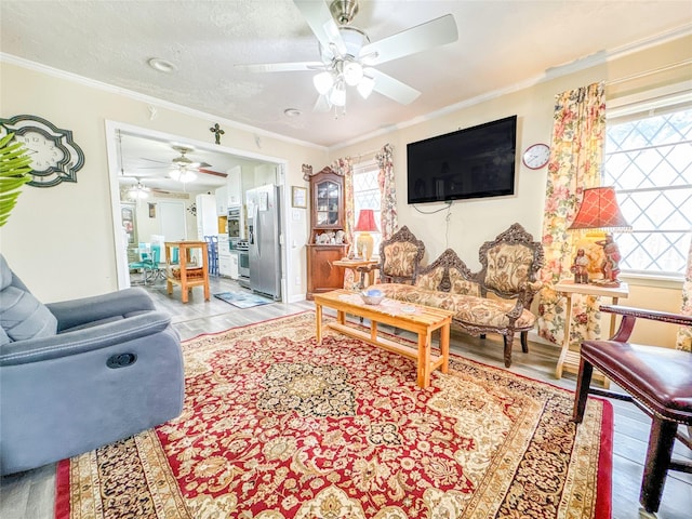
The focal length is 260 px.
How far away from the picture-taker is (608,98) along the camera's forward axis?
89.0 inches

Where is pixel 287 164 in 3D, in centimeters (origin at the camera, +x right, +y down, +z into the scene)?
(-92, -148, 414)

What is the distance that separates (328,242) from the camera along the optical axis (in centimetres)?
445

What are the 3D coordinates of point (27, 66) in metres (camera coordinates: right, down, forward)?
(-2.71, -1.64, 2.25)

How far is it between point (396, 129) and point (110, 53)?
3061 mm

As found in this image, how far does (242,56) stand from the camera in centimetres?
220

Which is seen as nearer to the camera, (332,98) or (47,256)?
(332,98)

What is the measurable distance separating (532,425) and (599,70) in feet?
9.53

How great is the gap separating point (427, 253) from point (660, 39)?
8.36 feet

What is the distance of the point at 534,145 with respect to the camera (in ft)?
8.68

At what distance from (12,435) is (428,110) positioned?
13.7ft

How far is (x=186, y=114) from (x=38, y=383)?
306cm

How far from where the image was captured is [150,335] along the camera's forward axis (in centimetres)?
142

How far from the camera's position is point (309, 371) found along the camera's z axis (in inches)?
82.4

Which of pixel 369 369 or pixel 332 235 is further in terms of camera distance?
pixel 332 235

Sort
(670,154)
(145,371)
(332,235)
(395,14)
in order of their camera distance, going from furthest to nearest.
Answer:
(332,235)
(670,154)
(395,14)
(145,371)

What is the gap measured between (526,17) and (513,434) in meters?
2.67

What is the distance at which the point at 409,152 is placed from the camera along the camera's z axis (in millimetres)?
3529

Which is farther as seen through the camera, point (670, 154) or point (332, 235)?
point (332, 235)

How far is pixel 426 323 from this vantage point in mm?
1795

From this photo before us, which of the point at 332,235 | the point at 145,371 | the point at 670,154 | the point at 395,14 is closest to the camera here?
the point at 145,371

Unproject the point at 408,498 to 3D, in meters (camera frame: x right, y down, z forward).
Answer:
(0.26, 0.99, 1.09)

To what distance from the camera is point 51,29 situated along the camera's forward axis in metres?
1.89
